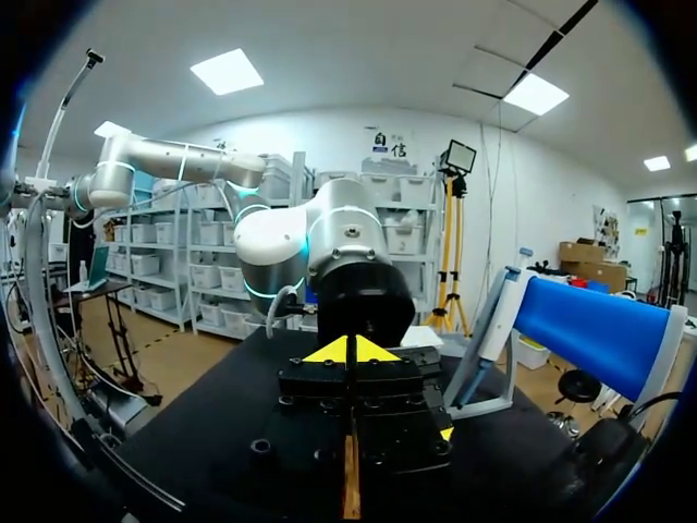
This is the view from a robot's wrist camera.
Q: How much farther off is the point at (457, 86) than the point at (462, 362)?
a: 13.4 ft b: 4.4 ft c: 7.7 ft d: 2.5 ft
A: b
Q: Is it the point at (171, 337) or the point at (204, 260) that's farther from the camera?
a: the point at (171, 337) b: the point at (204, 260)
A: b
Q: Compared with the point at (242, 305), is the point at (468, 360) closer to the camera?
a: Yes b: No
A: a
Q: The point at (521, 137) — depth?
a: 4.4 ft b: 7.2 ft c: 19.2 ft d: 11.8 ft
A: b
